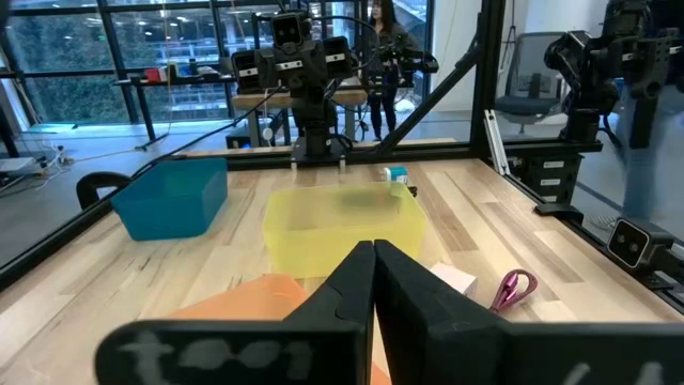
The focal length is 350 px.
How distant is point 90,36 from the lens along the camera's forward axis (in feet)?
12.55

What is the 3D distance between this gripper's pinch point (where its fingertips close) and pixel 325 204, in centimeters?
38.6

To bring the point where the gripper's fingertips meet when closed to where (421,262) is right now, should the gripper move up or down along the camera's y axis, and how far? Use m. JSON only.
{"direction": "down", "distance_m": 0.062}

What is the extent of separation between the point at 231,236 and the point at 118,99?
4614 millimetres

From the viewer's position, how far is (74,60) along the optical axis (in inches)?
153.90

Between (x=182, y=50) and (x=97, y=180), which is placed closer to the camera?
(x=97, y=180)

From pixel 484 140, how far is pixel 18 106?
5401 millimetres

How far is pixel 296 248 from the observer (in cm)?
38.7

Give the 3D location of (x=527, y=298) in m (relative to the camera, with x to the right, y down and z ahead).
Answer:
(0.190, 0.106, 0.356)

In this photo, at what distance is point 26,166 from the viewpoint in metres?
3.40

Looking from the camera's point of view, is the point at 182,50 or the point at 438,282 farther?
the point at 182,50

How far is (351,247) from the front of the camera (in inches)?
15.26

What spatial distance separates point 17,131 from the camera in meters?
4.09

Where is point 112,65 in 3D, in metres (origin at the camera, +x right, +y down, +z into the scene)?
(-2.665, -1.502, 3.937)

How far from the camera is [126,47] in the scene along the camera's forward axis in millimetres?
3829

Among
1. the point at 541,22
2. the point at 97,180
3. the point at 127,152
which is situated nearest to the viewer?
the point at 97,180

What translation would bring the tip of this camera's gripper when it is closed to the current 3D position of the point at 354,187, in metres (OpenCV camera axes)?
(0.003, -0.031, 0.375)

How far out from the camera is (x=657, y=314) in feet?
1.07

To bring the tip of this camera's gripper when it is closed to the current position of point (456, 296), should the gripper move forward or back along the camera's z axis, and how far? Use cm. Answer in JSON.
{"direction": "back", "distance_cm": 4.1}

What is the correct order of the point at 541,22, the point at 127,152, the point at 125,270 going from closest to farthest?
the point at 125,270 → the point at 541,22 → the point at 127,152

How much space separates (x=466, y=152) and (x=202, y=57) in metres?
3.83

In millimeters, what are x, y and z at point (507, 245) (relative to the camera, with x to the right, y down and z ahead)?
(213, 64, 453)

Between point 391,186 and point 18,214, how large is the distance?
347.0 cm

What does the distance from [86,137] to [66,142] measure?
221mm

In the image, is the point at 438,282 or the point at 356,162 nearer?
the point at 438,282

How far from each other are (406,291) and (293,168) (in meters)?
0.72

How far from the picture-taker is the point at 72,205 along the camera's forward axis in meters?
2.84
